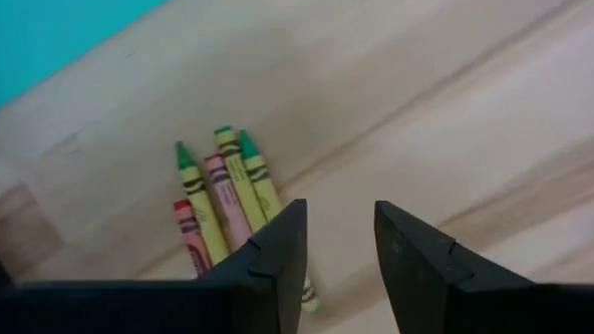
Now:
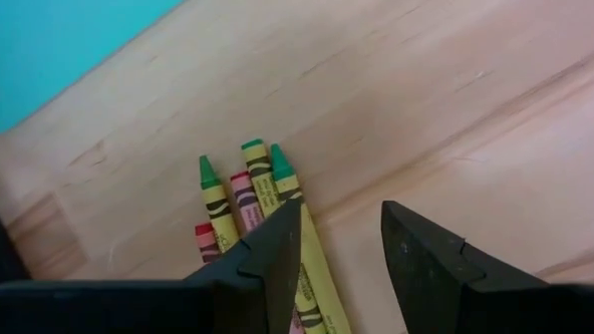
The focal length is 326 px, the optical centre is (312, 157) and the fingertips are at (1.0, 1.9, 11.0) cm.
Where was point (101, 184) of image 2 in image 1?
[77, 171]
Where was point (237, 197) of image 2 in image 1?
[211, 175]
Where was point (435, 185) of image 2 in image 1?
[368, 160]
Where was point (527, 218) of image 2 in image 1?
[437, 181]
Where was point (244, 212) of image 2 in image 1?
[218, 187]
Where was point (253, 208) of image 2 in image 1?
[226, 183]
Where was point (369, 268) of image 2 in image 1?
[320, 229]
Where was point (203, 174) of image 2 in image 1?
[179, 157]
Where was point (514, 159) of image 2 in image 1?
[426, 138]
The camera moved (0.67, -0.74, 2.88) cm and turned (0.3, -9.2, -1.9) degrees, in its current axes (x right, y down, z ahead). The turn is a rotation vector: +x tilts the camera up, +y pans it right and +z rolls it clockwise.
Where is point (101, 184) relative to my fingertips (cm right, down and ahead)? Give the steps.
Same point in image 1: (77, 171)
Lens distortion: small
Without the rotation = (77, 171) rotated by (-0.3, 9.2, 1.9) degrees = (148, 165)
Shift in x = 148 − 101 = 47 px
Pixels from centre = 148 − 312 = -164 px
Depth = (focal length × move right − pixels from centre × move ahead) ÷ shift = (326 × 0.67 − (-164) × 2.88) ÷ 47 = (218.42 − (-472.32)) ÷ 47 = 690.74 ÷ 47 = 14.7 cm
Right of the camera = (x − centre x) × depth ÷ focal length = (101 − 312) × 14.7 ÷ 326 = -9.5 cm
Down from the camera = (y − centre y) × depth ÷ focal length = (184 − 157) × 14.7 ÷ 326 = 1.2 cm
Offset = (right, down, depth) − fingertips = (-9.5, 1.2, 14.7) − (1.0, 1.9, 11.0) = (-10.5, -0.7, 3.7) cm
Between the fingers? no
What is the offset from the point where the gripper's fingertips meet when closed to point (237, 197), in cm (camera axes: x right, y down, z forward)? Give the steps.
Same point in image 1: (211, 175)
Lens distortion: small
Without the rotation = (211, 175) rotated by (-0.3, 9.2, 1.9) degrees = (266, 174)
Shift in x = 266 − 237 = 29 px
Pixels from centre = 266 − 312 = -46 px
Depth = (focal length × move right − pixels from centre × move ahead) ÷ shift = (326 × 0.67 − (-46) × 2.88) ÷ 29 = (218.42 − (-132.48)) ÷ 29 = 350.9 ÷ 29 = 12.1 cm
Right of the camera = (x − centre x) × depth ÷ focal length = (237 − 312) × 12.1 ÷ 326 = -2.8 cm
Down from the camera = (y − centre y) × depth ÷ focal length = (197 − 157) × 12.1 ÷ 326 = 1.5 cm
Offset = (right, down, depth) − fingertips = (-2.8, 1.5, 12.1) − (1.0, 1.9, 11.0) = (-3.8, -0.4, 1.1) cm
Between the fingers? maybe
